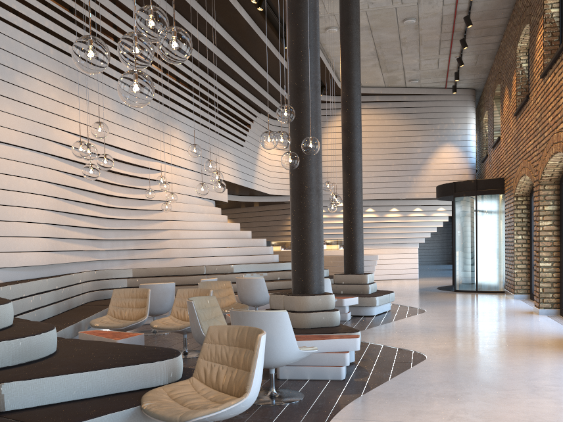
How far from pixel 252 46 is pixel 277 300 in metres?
8.47

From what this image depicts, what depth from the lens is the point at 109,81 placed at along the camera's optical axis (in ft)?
30.2

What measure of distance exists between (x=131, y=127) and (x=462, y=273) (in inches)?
352

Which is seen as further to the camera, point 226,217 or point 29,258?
point 226,217

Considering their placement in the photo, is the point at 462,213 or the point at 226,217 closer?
the point at 226,217

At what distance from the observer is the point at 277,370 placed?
5.36 metres

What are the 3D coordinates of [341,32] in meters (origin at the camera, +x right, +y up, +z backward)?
(1.10, 3.27, -11.12)

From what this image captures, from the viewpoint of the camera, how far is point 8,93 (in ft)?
22.8

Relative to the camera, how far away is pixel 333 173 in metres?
18.9

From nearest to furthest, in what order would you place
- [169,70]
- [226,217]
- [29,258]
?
1. [29,258]
2. [169,70]
3. [226,217]

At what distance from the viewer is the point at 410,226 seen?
19.9 metres

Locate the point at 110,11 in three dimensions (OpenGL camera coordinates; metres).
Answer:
(-2.71, 3.15, -9.61)

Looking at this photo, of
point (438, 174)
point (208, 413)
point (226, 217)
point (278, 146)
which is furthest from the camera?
point (438, 174)

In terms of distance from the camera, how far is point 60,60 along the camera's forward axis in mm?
8003

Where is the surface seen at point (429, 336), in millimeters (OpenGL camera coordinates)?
(1986, -1680, -7665)

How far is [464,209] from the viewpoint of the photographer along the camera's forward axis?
14498 mm

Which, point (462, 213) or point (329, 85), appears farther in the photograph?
point (329, 85)

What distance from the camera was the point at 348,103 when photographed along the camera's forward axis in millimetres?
10929

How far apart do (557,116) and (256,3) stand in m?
5.70

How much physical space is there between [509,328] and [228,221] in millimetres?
14939

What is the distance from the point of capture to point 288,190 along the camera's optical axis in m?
18.8

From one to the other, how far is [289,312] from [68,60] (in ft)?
15.5

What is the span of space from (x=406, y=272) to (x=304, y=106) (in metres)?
14.6
